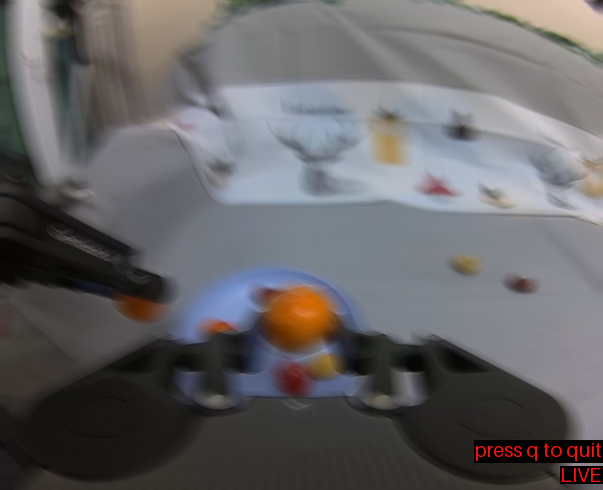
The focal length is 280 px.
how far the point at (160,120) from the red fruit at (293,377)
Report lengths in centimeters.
65.2cm

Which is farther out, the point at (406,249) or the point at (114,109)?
the point at (114,109)

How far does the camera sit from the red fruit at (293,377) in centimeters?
23.6cm

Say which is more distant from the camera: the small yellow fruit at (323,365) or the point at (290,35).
the point at (290,35)

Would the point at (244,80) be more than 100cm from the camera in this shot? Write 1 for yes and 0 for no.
0

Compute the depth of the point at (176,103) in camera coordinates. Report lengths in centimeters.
63.7cm

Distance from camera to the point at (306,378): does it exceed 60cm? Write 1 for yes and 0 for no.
0

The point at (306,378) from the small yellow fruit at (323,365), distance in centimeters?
2.3cm

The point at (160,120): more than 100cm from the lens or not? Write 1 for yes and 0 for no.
0

